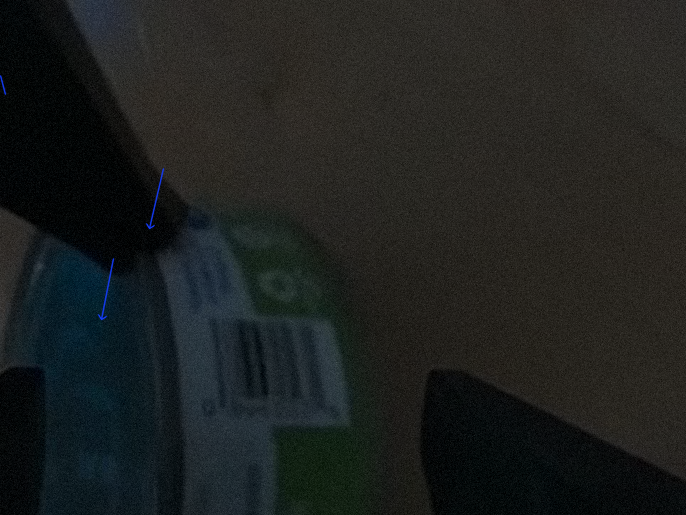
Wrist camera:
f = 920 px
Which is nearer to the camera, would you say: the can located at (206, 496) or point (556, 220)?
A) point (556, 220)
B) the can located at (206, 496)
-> B
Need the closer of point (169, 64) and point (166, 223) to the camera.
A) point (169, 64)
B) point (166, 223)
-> B
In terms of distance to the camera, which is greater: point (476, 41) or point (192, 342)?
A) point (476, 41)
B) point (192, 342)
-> A
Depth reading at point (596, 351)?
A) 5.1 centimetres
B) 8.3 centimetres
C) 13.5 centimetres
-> C
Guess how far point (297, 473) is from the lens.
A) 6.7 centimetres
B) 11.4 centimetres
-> B
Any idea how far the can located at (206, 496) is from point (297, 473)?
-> 1.3 centimetres
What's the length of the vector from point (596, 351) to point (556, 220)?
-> 2.1 centimetres
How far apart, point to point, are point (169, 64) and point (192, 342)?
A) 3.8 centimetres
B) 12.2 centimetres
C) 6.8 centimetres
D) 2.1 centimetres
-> B
